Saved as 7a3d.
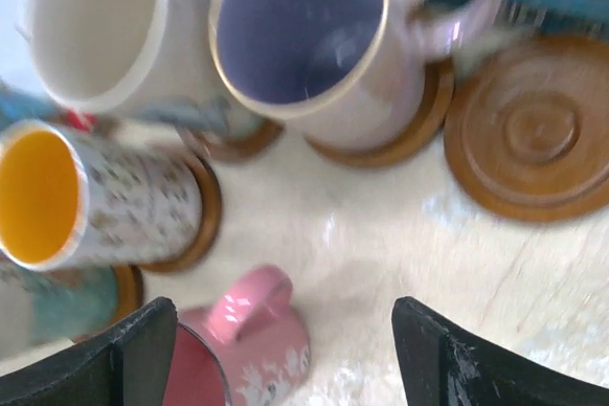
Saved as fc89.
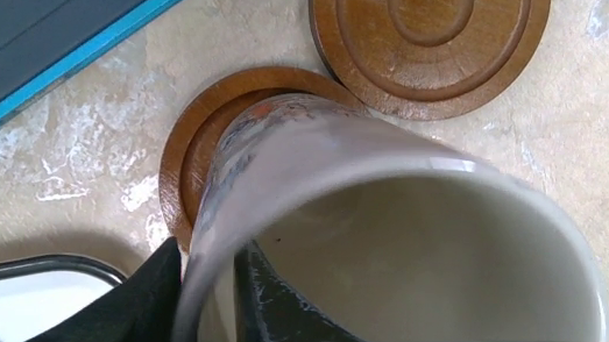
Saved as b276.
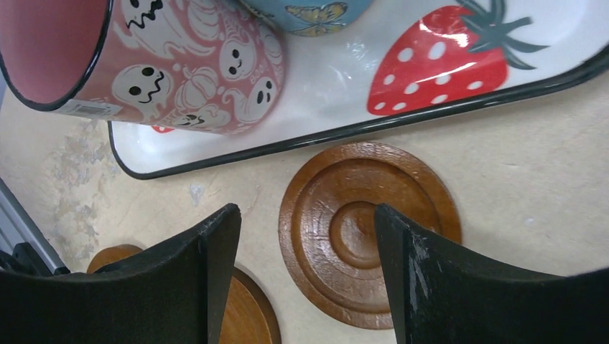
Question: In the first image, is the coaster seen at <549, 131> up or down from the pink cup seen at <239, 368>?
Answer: up

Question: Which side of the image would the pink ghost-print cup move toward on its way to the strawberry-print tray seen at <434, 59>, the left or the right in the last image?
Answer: right

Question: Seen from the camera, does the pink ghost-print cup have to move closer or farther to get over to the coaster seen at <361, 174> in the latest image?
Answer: farther

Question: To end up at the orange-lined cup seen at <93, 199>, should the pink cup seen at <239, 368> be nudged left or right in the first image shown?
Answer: left

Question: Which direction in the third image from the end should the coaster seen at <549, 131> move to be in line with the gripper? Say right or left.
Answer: left

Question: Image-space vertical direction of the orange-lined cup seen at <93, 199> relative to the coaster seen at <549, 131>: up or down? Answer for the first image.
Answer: down

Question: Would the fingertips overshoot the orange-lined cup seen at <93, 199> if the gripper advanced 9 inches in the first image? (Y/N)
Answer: Y

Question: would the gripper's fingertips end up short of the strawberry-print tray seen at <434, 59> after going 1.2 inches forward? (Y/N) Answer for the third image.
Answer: Y

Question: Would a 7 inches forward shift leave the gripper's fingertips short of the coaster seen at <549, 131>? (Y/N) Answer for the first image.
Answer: N

